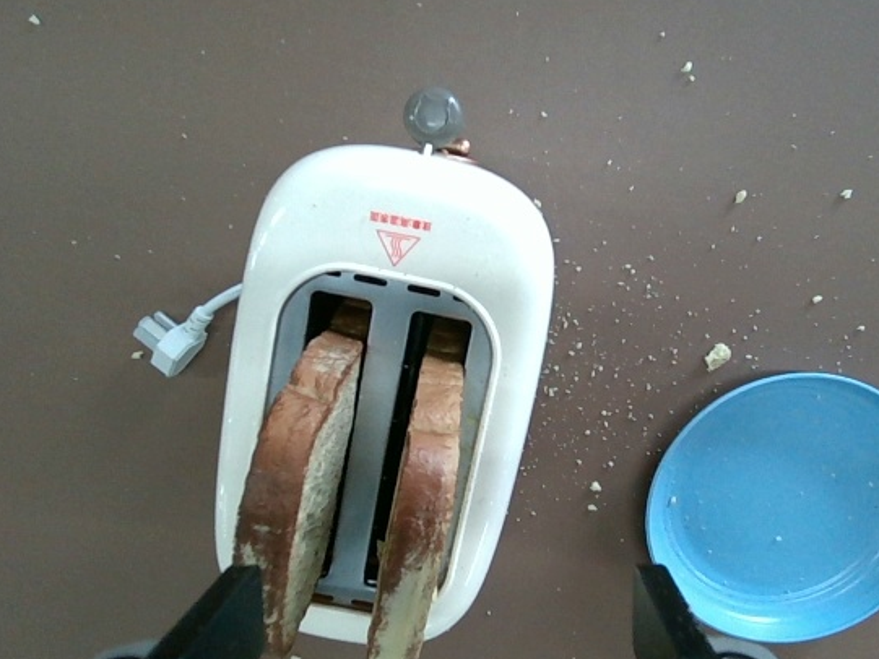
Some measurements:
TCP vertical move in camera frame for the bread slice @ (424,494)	Up.
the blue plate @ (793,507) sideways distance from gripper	Right: 22.3cm.
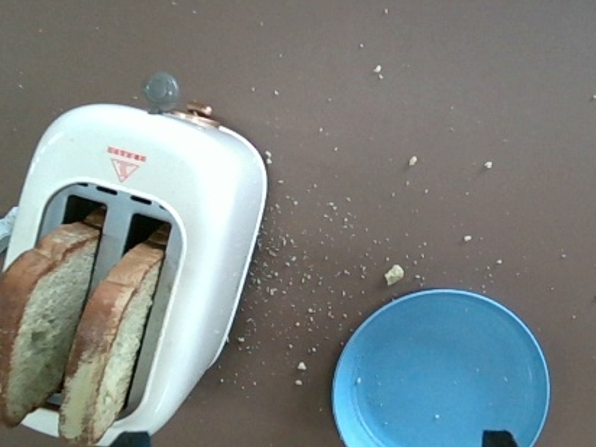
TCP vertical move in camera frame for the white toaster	Up.
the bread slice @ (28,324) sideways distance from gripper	Left: 16.1cm.
